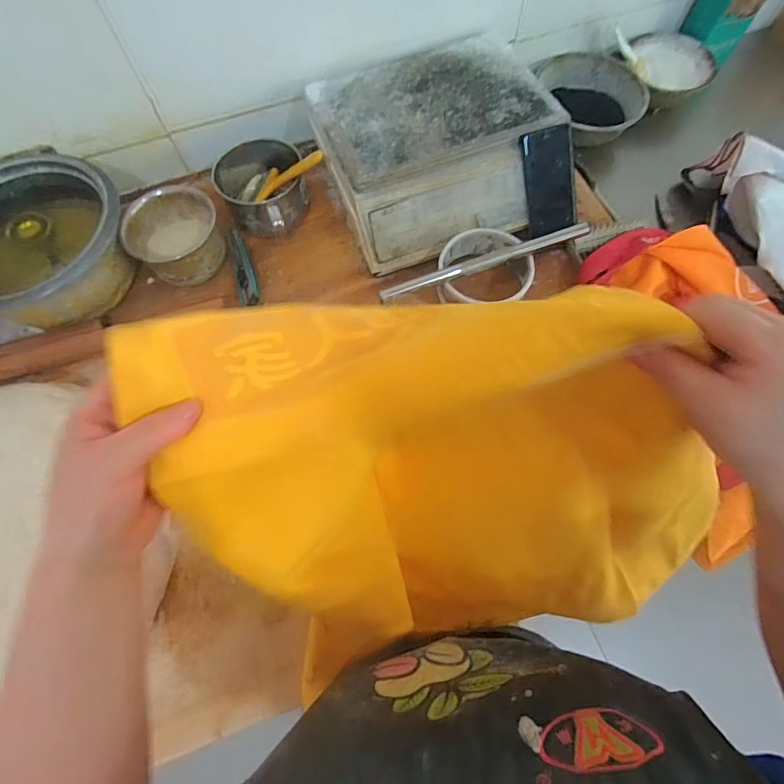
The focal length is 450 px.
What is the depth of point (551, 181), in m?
0.638
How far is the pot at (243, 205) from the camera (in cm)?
68.1
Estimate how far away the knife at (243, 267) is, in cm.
66.5
